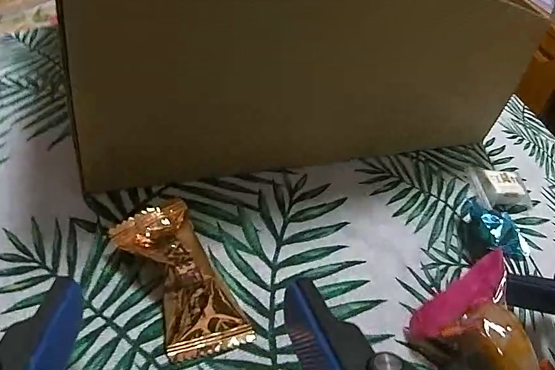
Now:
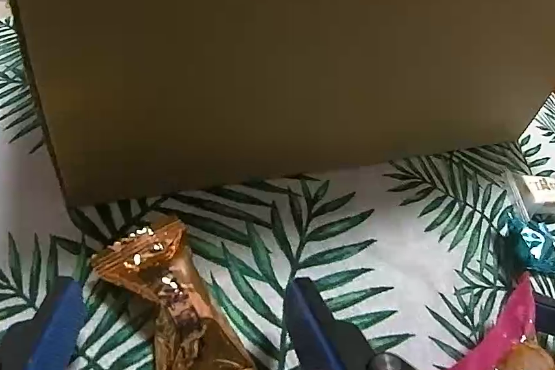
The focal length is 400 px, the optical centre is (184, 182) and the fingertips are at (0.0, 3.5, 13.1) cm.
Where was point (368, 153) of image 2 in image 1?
[342, 151]
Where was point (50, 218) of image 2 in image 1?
[69, 203]
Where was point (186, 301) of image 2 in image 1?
[191, 262]
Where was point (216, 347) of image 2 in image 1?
[216, 305]
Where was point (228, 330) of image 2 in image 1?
[226, 291]
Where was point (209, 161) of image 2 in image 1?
[207, 156]
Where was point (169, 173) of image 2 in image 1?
[173, 165]
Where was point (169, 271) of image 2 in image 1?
[176, 239]
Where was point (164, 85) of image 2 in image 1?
[174, 91]
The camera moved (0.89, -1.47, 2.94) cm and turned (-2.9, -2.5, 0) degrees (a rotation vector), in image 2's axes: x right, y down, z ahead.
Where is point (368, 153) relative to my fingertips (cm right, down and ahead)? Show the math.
Match in image 1: (342, 151)
Lens distortion: significant, but it mostly cancels in the depth
With the camera's turn undone = (342, 151) rotated by (2.9, 2.5, 0) degrees = (363, 130)
Disparity in y = 130 - 153 = -23 px
Pixels from centre = 130 - 182 = -52 px
Depth = (focal length × move down - pixels from centre × move ahead) / disparity = (400 × (-1.47) - (-52) × 2.94) / (-23) = (-588 - (-152.88)) / (-23) = -435.12 / (-23) = 18.9 cm
Right of the camera ≈ 9.4 cm
Down from the camera ≈ -1.5 cm
From the fingertips = (right, down, depth) - fingertips = (9.4, -1.5, 18.9) - (0.0, 3.5, 13.1) = (9.4, -5.0, 5.8) cm
Between the fingers? no
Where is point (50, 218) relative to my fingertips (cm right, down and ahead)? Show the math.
Match in image 1: (69, 203)
Lens distortion: small
With the camera's turn undone = (69, 203) rotated by (2.9, 2.5, 0) degrees = (88, 183)
Disparity in x = 88 - 50 = 38 px
Pixels from centre = 88 - 184 = -96 px
Depth = (focal length × move right - pixels from centre × move ahead) / disparity = (400 × 0.89 - (-96) × 2.94) / 38 = (356 - (-282.24)) / 38 = 638.24 / 38 = 16.8 cm
Right of the camera ≈ -5.9 cm
Down from the camera ≈ 1.6 cm
From the fingertips = (right, down, depth) - fingertips = (-5.9, 1.6, 16.8) - (0.0, 3.5, 13.1) = (-5.9, -1.9, 3.7) cm
Between the fingers? no
